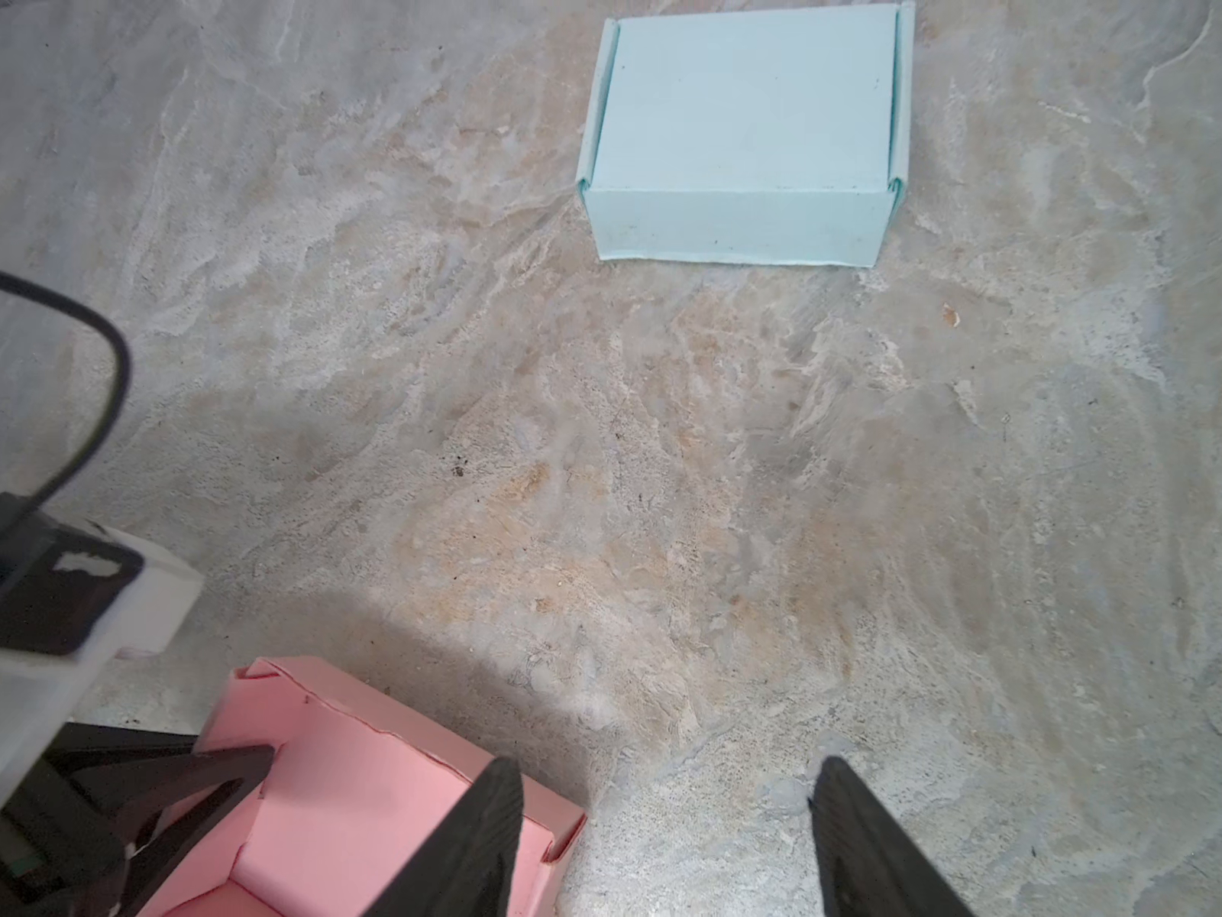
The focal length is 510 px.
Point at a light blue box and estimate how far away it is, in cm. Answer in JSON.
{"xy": [747, 112], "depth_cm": 25.2}
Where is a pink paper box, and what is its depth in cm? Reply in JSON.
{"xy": [370, 775], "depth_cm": 24.6}
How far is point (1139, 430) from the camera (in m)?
0.23
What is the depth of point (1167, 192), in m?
0.25
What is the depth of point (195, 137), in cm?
37.4
